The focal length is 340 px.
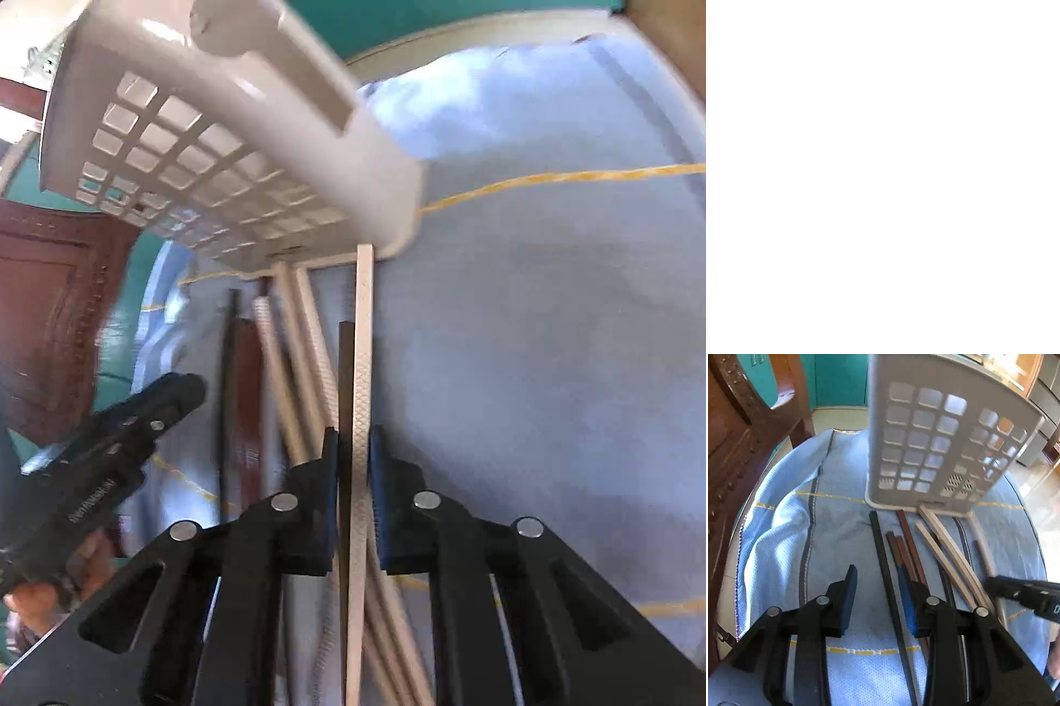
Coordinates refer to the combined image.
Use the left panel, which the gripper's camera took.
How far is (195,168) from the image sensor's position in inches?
4.05

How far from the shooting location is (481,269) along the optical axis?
12.6 centimetres

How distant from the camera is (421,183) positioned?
5.95 inches

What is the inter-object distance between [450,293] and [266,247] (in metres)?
0.096

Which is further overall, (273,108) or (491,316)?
(491,316)

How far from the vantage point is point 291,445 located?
15.4 centimetres

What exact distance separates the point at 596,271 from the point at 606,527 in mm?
91

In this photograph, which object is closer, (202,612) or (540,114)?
(202,612)

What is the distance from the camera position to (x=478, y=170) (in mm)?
136

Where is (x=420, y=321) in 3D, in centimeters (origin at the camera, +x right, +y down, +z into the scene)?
(2.8, -1.3, 13.7)

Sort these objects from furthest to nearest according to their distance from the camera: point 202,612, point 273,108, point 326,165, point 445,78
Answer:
point 445,78 > point 326,165 > point 273,108 > point 202,612

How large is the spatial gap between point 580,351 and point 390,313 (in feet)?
0.265

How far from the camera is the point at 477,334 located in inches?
4.76

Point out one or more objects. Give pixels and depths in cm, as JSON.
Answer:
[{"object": "pale chopstick", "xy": [363, 346], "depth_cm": 13.7}]

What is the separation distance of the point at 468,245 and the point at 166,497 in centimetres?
25.9

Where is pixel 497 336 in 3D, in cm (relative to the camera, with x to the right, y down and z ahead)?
(5.4, -0.6, 11.6)

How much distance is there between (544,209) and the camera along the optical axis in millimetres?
114

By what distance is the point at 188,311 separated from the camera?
24.8cm
